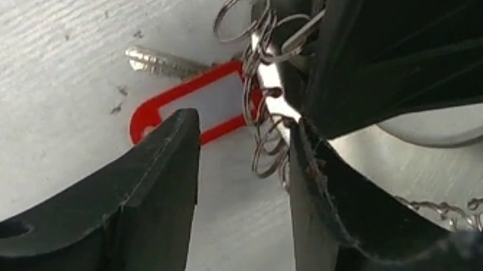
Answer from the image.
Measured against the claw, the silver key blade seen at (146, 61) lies left.
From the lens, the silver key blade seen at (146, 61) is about 19.0 cm away.
